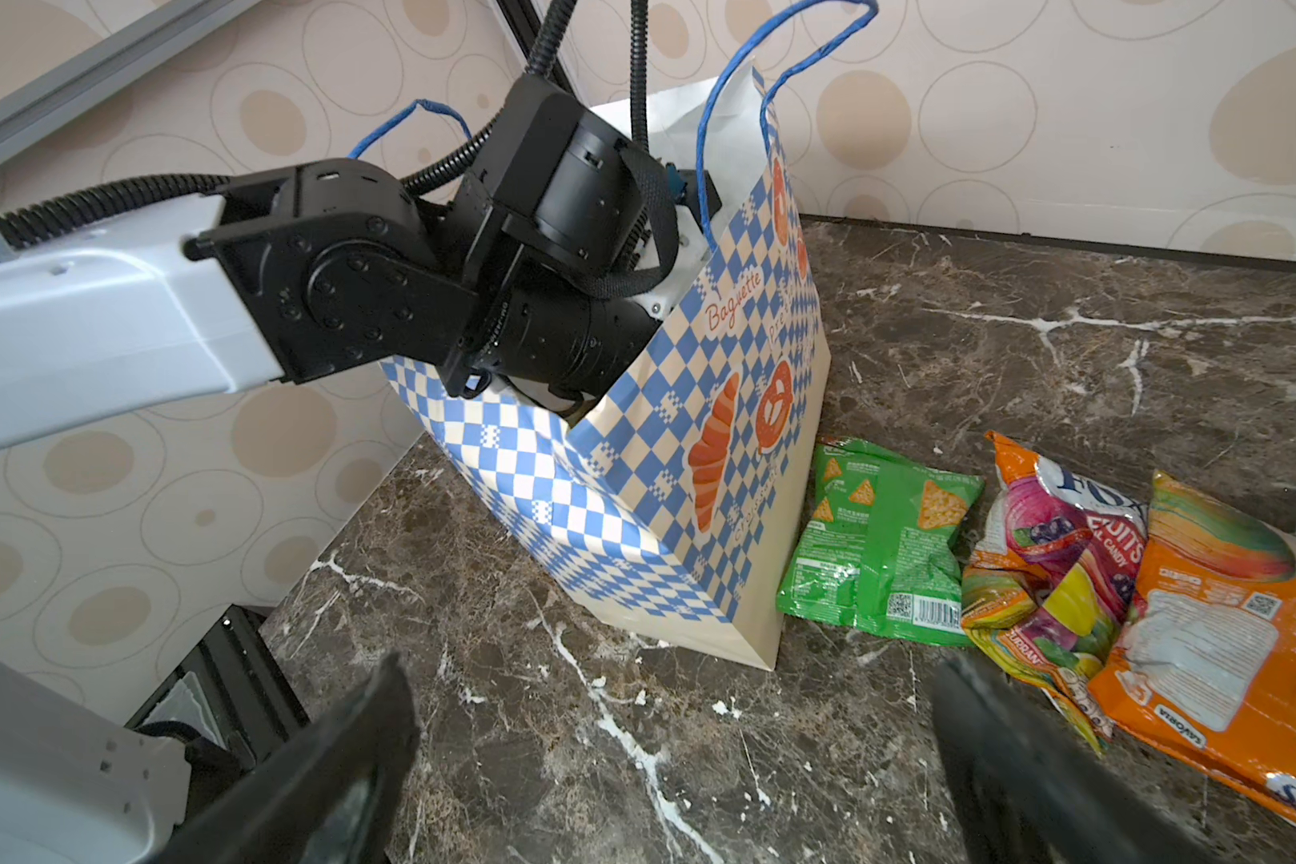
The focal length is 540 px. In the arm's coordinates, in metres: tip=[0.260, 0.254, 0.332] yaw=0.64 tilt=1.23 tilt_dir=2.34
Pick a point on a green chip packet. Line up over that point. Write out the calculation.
Green chip packet: pixel (877, 539)
Where the gripper would land: (864, 837)
Error right in the image ≈ 0.049 m
Error up in the image ≈ 0.146 m
Image right, in the arm's axes = (cos(yaw), sin(yaw)) = (cos(0.64), sin(0.64)) = (0.802, 0.597)
Image up, in the arm's axes = (-sin(yaw), cos(yaw)) = (-0.597, 0.802)
Move = error right × image right + error up × image up = 0.049 × (0.802, 0.597) + 0.146 × (-0.597, 0.802) = (-0.048, 0.146) m
Target = tip + move = (0.260, 0.254) + (-0.048, 0.146) = (0.212, 0.400) m
Length of the move = √((-0.048)² + 0.146²) = 0.154 m
Lined up before moving (within 0.02 m)? 0.154 ≥ 0.02, so no
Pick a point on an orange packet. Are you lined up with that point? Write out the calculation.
Orange packet: pixel (1257, 639)
Where the gripper would land: (864, 837)
Error right in the image ≈ 0.218 m
Error up in the image ≈ 0.065 m
Image right, in the arm's axes = (cos(yaw), sin(yaw)) = (cos(0.64), sin(0.64)) = (0.802, 0.597)
Image up, in the arm's axes = (-sin(yaw), cos(yaw)) = (-0.597, 0.802)
Move = error right × image right + error up × image up = 0.218 × (0.802, 0.597) + 0.065 × (-0.597, 0.802) = (0.136, 0.182) m
Target = tip + move = (0.260, 0.254) + (0.136, 0.182) = (0.396, 0.436) m
Length of the move = √(0.136² + 0.182²) = 0.227 m
Lined up (within 0.02 m)? 0.227 ≥ 0.02, so no
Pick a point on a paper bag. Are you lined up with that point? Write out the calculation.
Paper bag: pixel (618, 505)
Where the gripper would land: (864, 837)
Error right in the image ≈ -0.054 m
Error up in the image ≈ 0.090 m
Image right, in the arm's axes = (cos(yaw), sin(yaw)) = (cos(0.64), sin(0.64)) = (0.802, 0.597)
Image up, in the arm's axes = (-sin(yaw), cos(yaw)) = (-0.597, 0.802)
Move = error right × image right + error up × image up = -0.054 × (0.802, 0.597) + 0.090 × (-0.597, 0.802) = (-0.097, 0.040) m
Target = tip + move = (0.260, 0.254) + (-0.097, 0.040) = (0.163, 0.294) m
Length of the move = √((-0.097)² + 0.040²) = 0.105 m
Lined up (within 0.02 m)? 0.105 ≥ 0.02, so no
